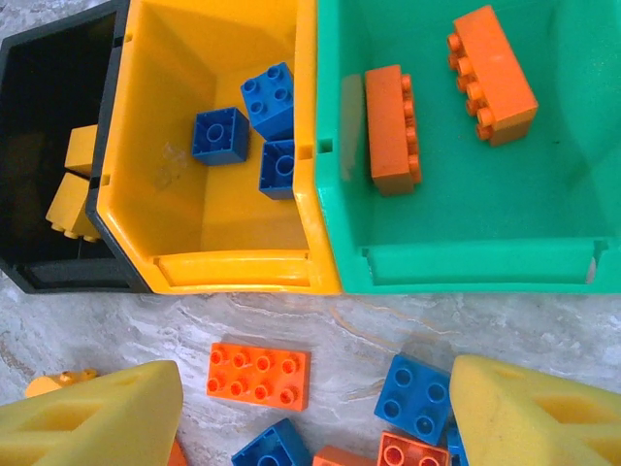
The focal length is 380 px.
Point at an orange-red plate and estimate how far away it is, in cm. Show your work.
Location: (259, 373)
Edges: (255, 404), (262, 348)
Size in pixels = √((262 − 255)² + (404 − 348)²) = 56 px
Real size ≈ 3.1 cm
Distance from the camera = focal length × real size ÷ size in pixels = 380 × 3.1 ÷ 56 = 21.0 cm
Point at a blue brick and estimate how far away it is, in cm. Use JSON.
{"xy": [412, 396], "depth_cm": 18.1}
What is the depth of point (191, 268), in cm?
21.3
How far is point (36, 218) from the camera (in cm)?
27.8
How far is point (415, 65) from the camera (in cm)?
23.3
